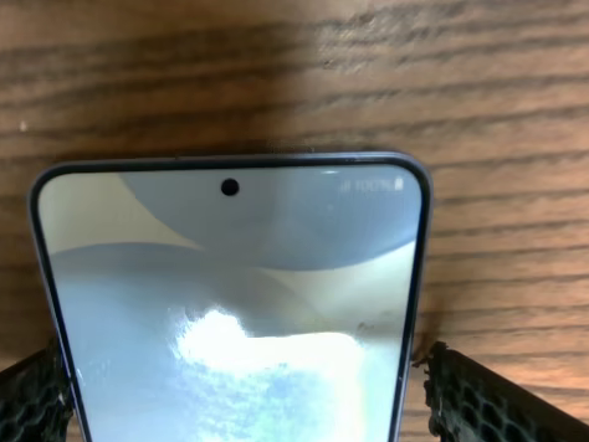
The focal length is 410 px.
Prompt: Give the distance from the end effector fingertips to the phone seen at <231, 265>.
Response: around 3 centimeters

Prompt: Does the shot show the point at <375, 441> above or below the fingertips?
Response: below

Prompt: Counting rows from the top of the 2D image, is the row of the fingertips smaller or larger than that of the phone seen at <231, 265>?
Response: larger

